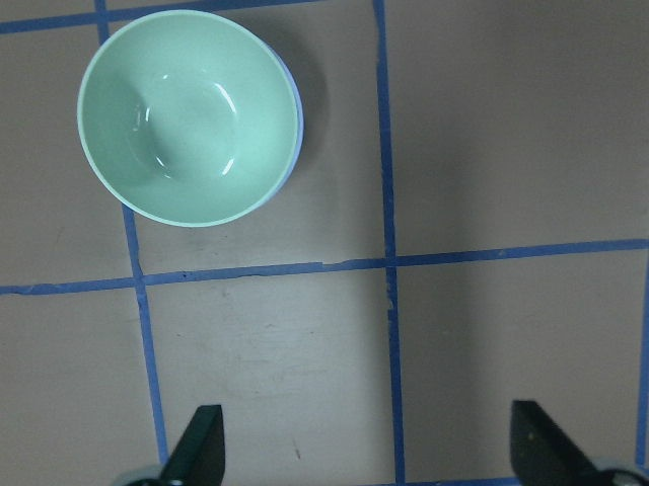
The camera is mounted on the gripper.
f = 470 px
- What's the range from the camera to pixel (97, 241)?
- 17.6 in or so.
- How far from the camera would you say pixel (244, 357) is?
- About 18.2 in from the camera.
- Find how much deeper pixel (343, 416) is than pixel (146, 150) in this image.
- Roughly 3.0 in.
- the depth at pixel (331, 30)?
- About 16.0 in.
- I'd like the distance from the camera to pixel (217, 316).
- I'd say 18.0 in.
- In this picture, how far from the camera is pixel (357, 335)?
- I'd estimate 17.9 in.
